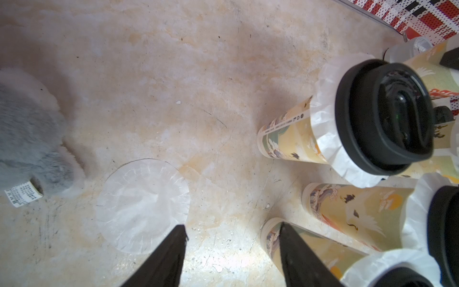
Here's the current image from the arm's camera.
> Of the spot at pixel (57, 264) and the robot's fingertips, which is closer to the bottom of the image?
the spot at pixel (57, 264)
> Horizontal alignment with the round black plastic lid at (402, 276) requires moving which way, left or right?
right
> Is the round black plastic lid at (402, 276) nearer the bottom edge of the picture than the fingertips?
yes
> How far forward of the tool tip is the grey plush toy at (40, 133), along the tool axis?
9 cm
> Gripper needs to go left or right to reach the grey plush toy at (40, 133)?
left
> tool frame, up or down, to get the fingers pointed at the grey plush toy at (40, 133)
up
